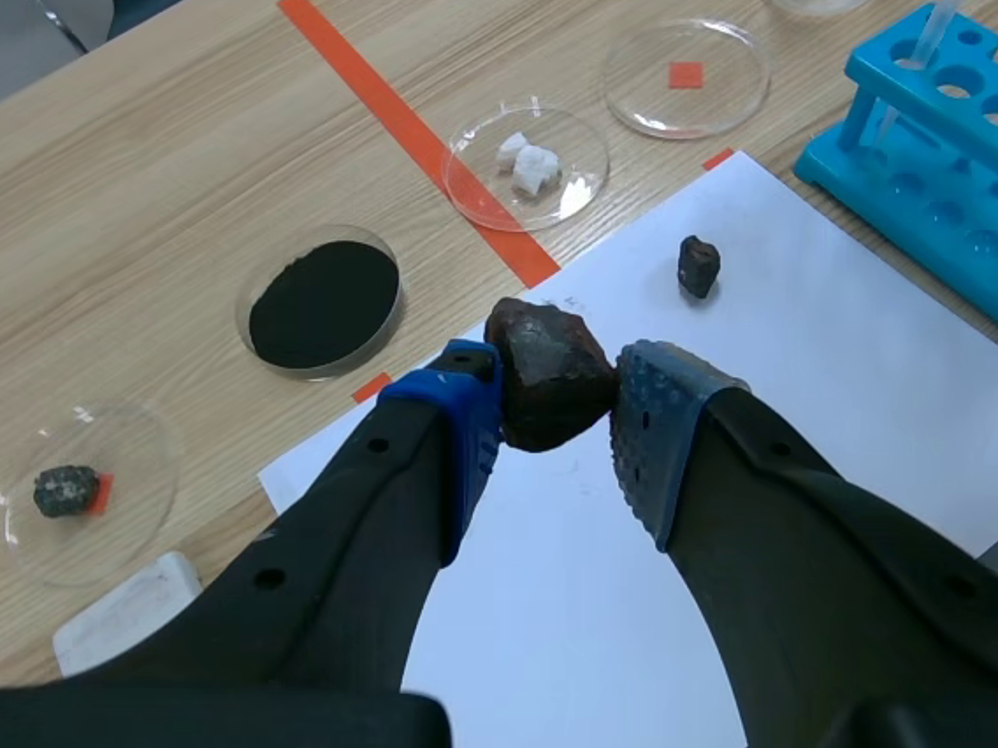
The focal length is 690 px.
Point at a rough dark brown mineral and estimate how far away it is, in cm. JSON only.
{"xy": [561, 383], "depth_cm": 14.4}
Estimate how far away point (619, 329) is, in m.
0.330
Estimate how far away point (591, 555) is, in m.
0.284
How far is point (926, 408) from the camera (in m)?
0.288
